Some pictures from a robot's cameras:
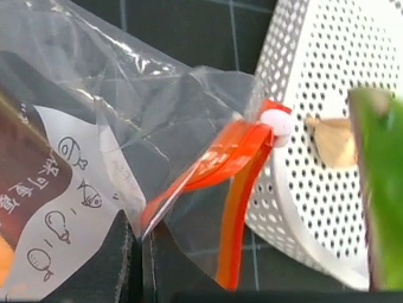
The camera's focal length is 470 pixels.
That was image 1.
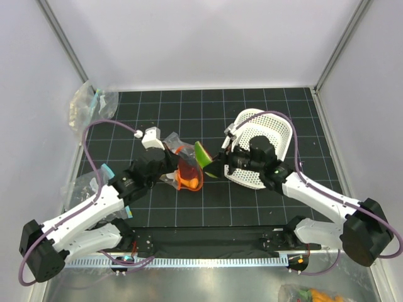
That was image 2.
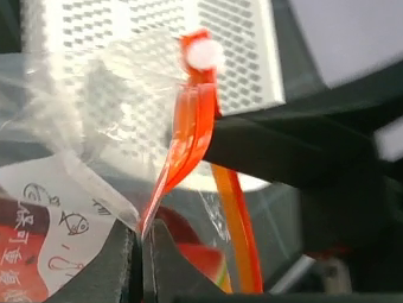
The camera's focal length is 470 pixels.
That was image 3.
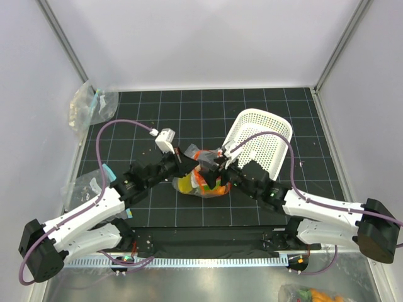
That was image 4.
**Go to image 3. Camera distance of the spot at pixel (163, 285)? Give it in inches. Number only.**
3.4

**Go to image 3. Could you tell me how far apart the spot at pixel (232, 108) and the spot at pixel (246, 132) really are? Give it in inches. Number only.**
10.7

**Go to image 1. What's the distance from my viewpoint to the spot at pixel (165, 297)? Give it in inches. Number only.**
3.2

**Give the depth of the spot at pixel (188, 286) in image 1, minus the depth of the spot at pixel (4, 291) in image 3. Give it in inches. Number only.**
-3.6

